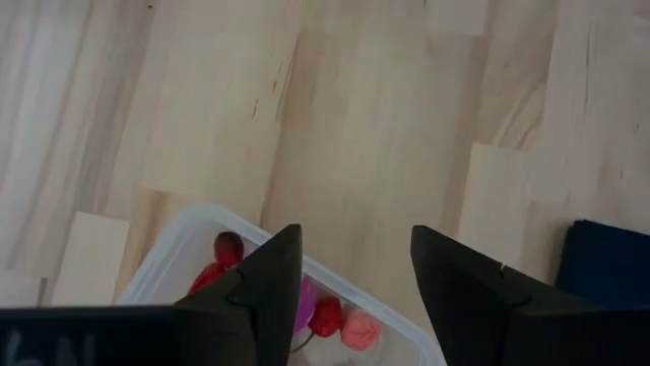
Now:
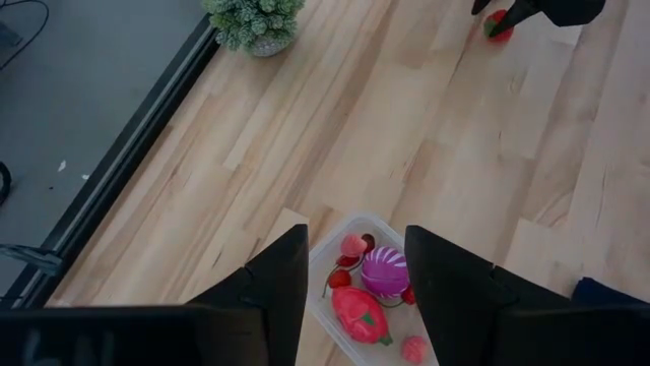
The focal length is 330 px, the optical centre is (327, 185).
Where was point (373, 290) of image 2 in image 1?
hidden
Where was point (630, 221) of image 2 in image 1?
[626, 113]
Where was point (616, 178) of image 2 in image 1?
[604, 46]
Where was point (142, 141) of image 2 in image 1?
out of view
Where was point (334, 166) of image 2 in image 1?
[150, 114]
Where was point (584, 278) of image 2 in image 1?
[576, 221]
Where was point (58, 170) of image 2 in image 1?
out of view
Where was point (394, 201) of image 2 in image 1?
[269, 158]
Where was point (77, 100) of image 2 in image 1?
out of view
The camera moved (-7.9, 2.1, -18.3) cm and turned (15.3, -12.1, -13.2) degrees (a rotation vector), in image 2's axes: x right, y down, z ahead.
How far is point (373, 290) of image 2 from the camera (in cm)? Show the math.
In image 1: hidden, so can't triangulate
Estimated depth ≈ 35.4 cm
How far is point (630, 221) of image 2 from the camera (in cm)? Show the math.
In image 1: (626, 113)
Lens distortion: small
With the camera's turn undone = (626, 113) rotated by (-15.3, 12.1, 13.2) degrees = (789, 293)
Parallax in x = 789 − 630 = 159 px
Pixels from centre = 789 − 327 = 462 px
Depth = (focal length × move right − pixels from centre × move ahead) / parallax = (330 × (-7.9) − 462 × (-18.3)) / 159 = (-2607 − (-8454.6)) / 159 = 5847.6 / 159 = 36.8 cm
